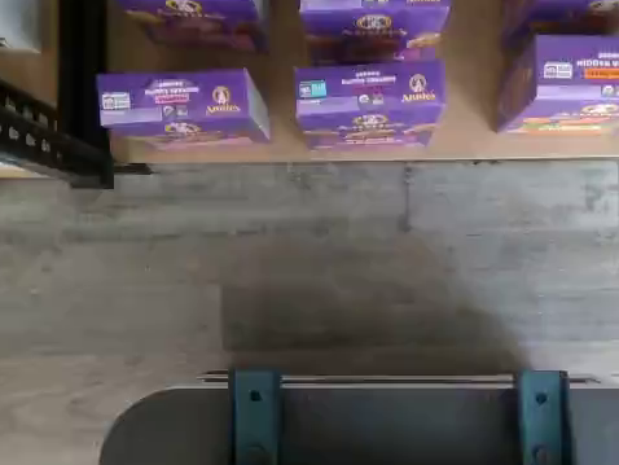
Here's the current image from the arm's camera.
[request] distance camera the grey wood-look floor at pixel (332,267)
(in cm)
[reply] 100.4 centimeters
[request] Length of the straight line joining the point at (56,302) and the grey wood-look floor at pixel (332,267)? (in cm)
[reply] 36.3 centimeters
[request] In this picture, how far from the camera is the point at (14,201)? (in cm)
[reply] 104.2 centimeters
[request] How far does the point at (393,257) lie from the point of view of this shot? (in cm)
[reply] 99.7 centimeters
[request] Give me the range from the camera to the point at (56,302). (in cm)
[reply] 103.4 centimeters
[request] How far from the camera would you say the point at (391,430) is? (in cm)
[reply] 66.8 centimeters
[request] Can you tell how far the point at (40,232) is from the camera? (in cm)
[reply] 103.8 centimeters
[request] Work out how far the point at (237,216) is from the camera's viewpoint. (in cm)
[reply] 101.6 centimeters
